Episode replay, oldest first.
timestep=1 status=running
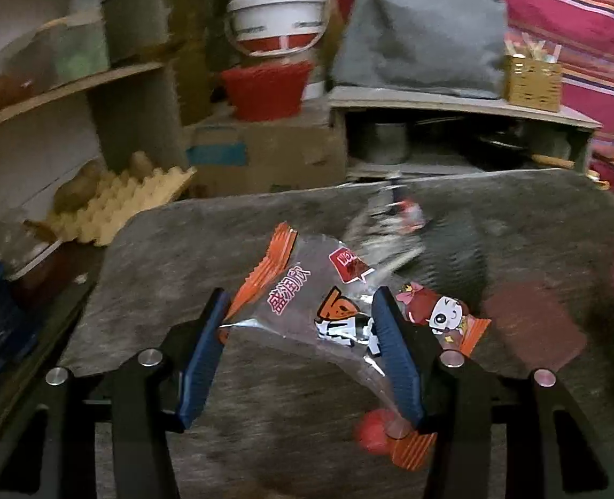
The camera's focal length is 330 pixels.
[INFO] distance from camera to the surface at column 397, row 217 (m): 0.233
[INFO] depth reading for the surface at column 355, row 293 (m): 0.131
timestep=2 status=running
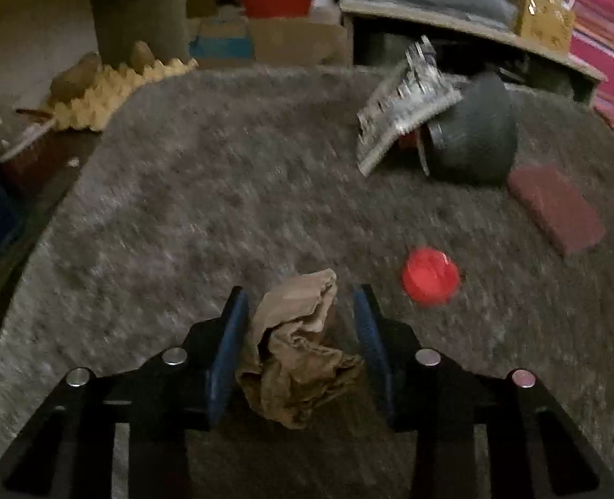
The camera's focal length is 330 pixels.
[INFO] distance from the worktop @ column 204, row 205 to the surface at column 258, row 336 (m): 0.124
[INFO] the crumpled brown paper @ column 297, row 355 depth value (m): 0.106
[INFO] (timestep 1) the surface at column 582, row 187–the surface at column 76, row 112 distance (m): 1.065
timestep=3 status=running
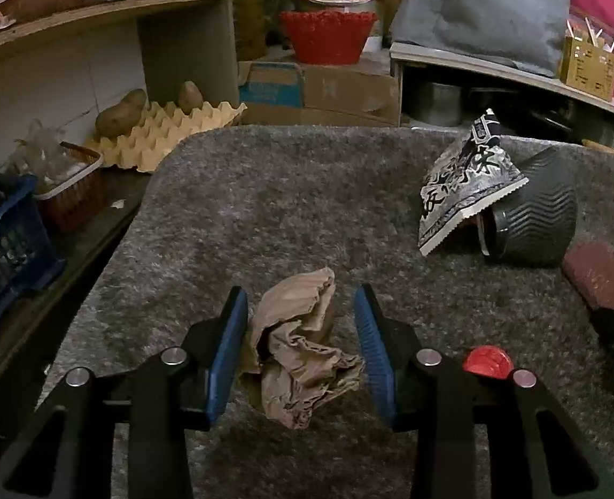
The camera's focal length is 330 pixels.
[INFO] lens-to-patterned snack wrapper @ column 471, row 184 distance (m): 0.199
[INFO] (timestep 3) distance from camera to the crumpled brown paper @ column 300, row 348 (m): 0.108
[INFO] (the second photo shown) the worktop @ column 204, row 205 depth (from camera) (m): 0.208
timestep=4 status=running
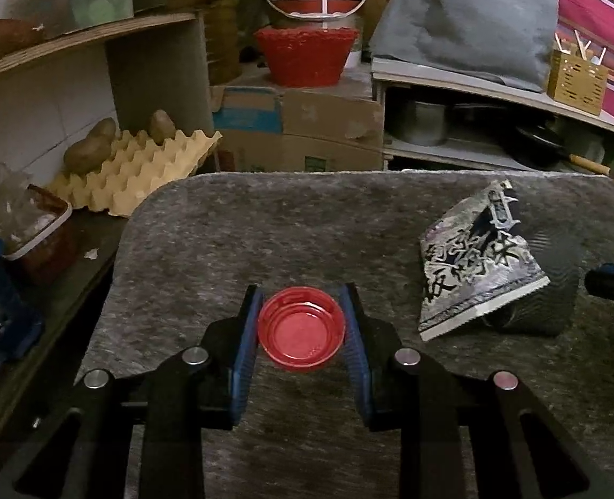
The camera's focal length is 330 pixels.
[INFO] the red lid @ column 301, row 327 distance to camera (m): 0.113
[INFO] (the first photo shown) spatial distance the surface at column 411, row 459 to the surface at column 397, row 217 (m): 0.171
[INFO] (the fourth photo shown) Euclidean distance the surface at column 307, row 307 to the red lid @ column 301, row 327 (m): 0.007
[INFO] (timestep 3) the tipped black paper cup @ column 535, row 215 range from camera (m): 0.186
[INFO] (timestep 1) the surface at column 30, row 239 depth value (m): 0.392
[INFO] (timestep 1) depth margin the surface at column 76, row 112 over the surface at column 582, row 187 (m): 0.229
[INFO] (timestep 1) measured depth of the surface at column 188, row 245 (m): 0.346
